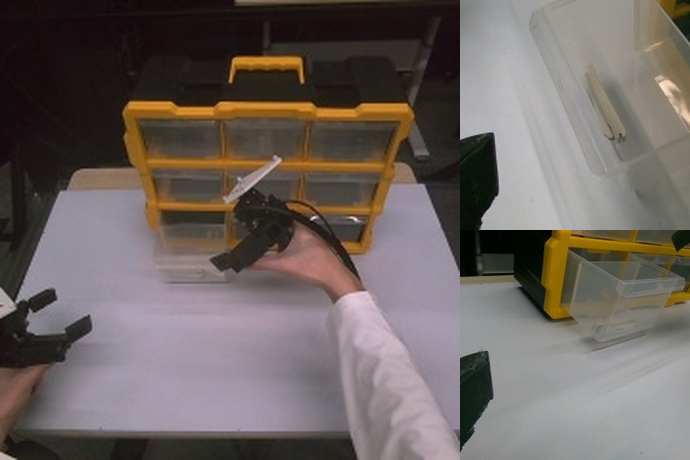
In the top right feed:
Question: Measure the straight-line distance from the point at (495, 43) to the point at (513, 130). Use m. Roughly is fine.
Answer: about 0.11 m

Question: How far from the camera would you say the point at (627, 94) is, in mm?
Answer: about 255 mm

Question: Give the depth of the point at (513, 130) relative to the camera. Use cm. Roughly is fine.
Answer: about 26 cm

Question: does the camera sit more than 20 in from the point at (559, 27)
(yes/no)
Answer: no

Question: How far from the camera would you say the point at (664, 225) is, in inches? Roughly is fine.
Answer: about 8 in

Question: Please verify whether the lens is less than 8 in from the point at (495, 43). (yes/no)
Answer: no

